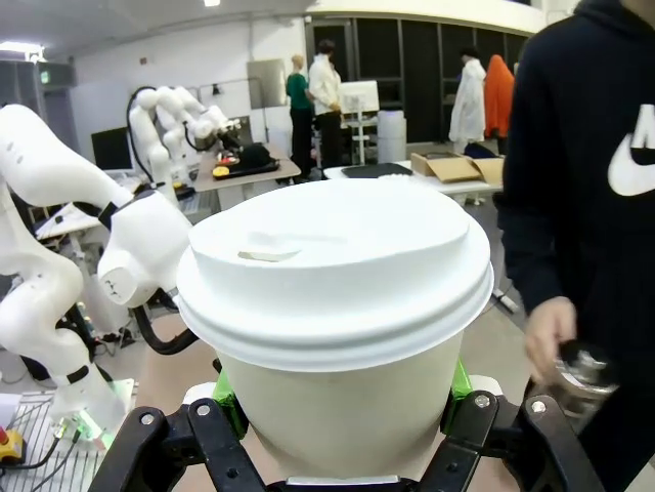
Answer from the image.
Q: What's the z-distance of pixel x=500, y=33 from the camera?
A: 19.2 feet
Q: what is distance of pixel x=491, y=31 to the camera
A: 19.1 feet
Q: Give me the depth of pixel x=235, y=29.
A: 16.8 feet
Q: What distance is pixel x=349, y=15 from the camera at?
A: 17.5 feet
Q: Which has the lower depth value, pixel x=155, y=289 or pixel x=72, y=50?
A: pixel x=155, y=289
Q: Along the viewing direction, how far away is pixel x=252, y=105?
A: 18.7 feet
